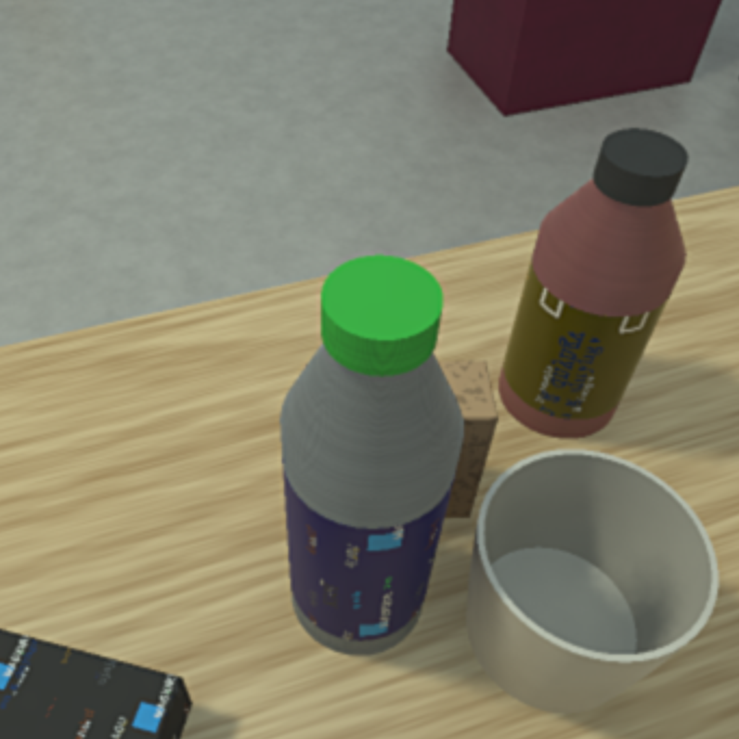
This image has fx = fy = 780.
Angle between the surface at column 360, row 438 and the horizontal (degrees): 67
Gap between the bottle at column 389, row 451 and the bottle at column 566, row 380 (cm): 8.9
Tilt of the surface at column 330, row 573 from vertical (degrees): 0
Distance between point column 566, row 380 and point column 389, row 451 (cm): 15.8
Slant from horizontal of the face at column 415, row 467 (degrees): 67
